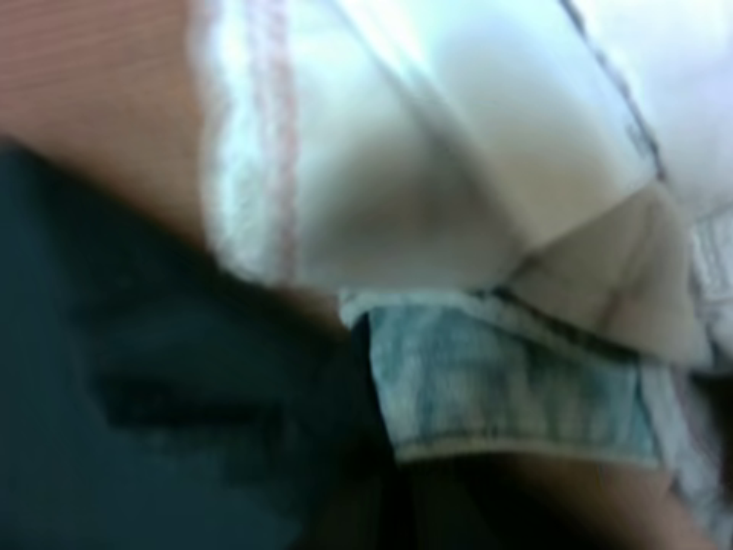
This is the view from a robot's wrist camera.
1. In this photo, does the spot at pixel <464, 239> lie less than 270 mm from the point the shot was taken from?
Yes.
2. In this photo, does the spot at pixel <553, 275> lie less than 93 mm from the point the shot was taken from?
No.
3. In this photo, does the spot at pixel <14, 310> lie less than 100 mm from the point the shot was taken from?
No.
